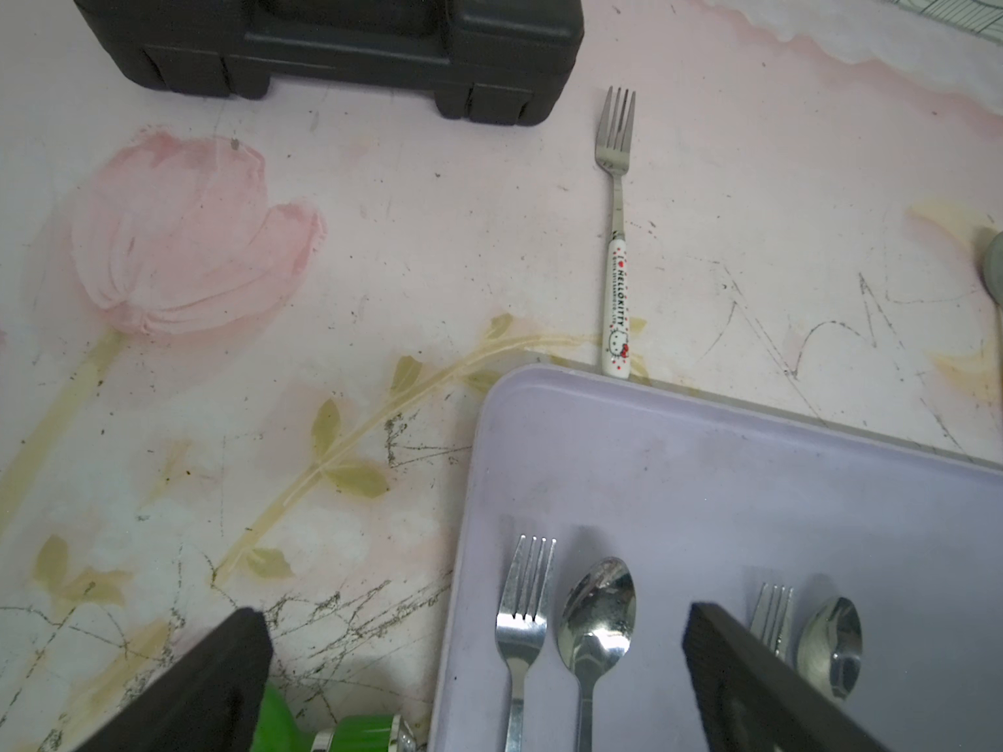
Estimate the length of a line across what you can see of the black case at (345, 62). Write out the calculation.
Actual size: about 22.5 cm
Edges: (115, 62), (574, 62)
Size in the image = 574 - 115 = 459 px
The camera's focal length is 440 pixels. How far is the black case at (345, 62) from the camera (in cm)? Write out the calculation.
Depth = focal length * actual size / size in the image = 440 * 22.5 / 459 = 21.6 cm
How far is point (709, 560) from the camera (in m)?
0.230
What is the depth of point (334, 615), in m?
0.193
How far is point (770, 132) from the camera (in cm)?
32.1
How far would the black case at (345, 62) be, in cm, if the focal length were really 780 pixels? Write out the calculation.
Depth = focal length * actual size / size in the image = 780 * 22.5 / 459 = 38.2 cm
